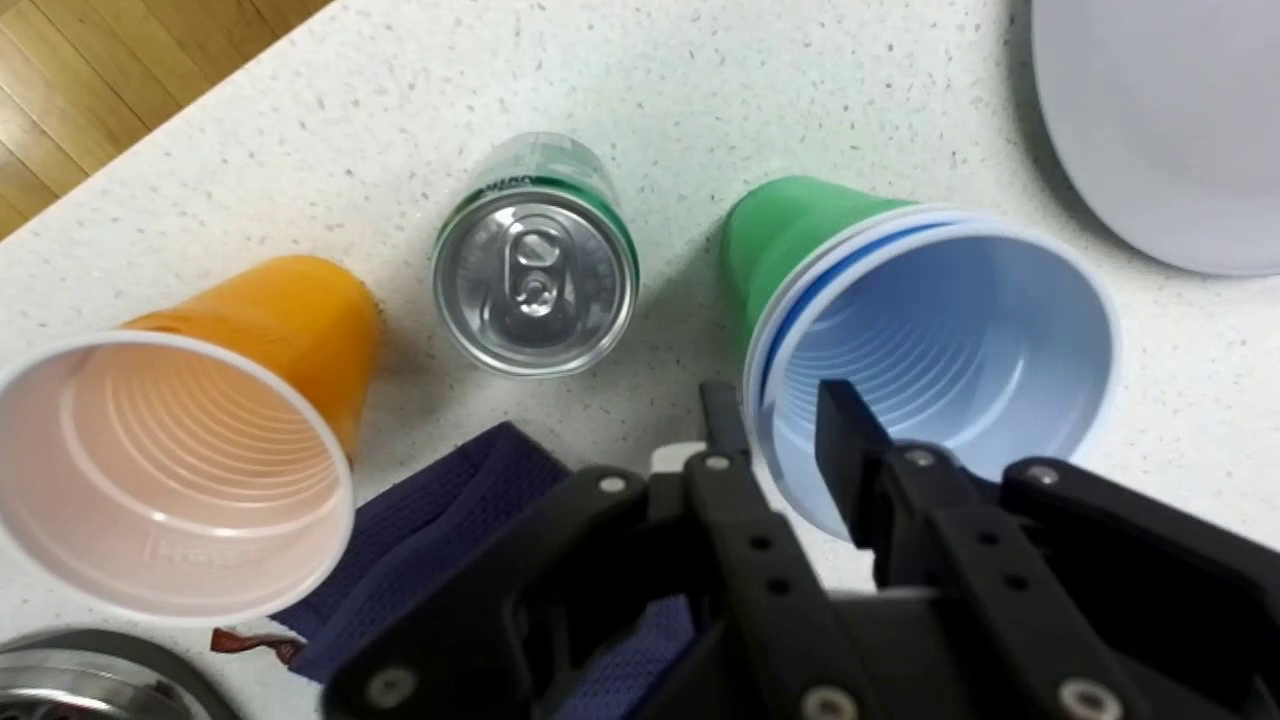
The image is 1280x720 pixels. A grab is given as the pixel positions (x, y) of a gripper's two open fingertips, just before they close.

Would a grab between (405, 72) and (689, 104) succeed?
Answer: No

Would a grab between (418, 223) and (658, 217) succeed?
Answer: Yes

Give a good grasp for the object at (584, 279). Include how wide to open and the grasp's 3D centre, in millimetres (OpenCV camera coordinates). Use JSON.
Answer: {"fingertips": [[406, 241], [669, 263]], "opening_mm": 77, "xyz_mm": [-31, -32, 218]}

